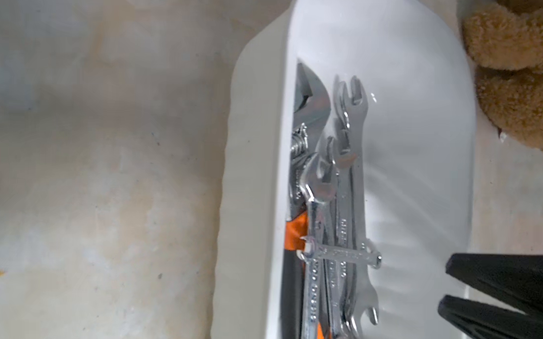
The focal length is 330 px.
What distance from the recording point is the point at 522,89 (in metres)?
0.37

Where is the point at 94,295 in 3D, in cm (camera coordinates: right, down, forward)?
(-8.2, 5.5, 14.3)

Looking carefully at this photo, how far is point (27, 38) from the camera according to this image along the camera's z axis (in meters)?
0.13

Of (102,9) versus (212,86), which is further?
(212,86)

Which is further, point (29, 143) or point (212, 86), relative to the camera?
point (212, 86)

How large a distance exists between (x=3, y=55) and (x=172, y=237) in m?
0.10

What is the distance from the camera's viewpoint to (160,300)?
0.16 metres

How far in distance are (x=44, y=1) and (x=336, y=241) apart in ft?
0.67

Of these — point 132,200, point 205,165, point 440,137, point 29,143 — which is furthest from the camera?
point 440,137

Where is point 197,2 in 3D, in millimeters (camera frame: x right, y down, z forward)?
(-42, -86, 179)

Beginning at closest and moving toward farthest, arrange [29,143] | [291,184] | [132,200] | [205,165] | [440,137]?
[29,143] → [132,200] → [205,165] → [291,184] → [440,137]

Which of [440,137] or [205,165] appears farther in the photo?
[440,137]

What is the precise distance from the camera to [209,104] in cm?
18.2

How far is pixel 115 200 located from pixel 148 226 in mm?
20

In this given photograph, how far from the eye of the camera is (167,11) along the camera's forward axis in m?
0.17

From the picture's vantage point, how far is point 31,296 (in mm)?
128

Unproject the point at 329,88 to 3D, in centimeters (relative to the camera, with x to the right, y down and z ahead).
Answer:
(3.8, -5.2, 23.5)

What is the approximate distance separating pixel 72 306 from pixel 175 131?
91 millimetres

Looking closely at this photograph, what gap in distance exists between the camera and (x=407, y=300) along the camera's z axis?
0.762 ft

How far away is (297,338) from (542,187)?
0.49 m

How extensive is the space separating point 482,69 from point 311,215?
0.980 feet

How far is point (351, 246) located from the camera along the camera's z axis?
0.788 ft

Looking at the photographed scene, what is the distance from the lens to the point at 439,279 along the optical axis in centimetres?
21.7
